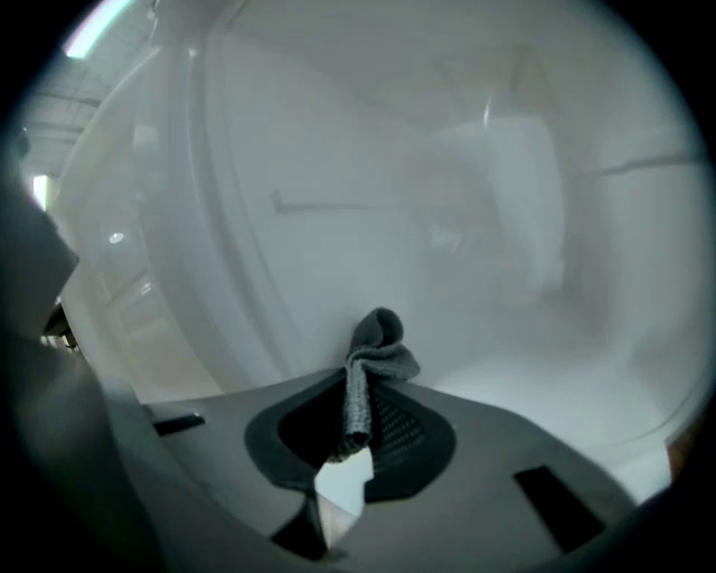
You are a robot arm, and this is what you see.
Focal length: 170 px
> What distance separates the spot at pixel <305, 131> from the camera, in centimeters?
12.7 centimeters from the camera.
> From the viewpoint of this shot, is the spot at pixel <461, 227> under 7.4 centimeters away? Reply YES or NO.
NO
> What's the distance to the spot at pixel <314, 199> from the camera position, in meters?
Depth: 0.141 meters.
